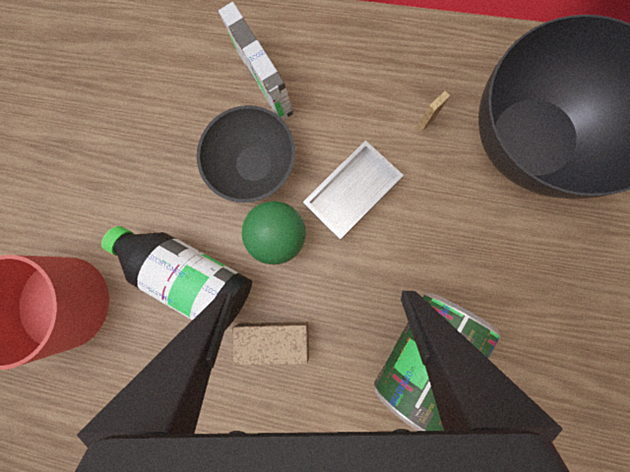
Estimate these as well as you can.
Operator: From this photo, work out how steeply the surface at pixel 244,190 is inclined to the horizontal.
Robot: 43 degrees
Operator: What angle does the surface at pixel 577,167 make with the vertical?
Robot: 48 degrees
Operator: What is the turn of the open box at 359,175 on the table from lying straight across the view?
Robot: 45 degrees
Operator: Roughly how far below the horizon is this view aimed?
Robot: 83 degrees
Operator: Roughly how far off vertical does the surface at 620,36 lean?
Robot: 5 degrees
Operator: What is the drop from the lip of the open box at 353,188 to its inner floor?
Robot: 0.017 m
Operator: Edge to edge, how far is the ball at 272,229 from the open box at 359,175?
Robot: 0.014 m
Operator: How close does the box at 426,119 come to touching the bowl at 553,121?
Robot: 0.029 m
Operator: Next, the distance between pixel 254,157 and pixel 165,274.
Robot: 0.164 m
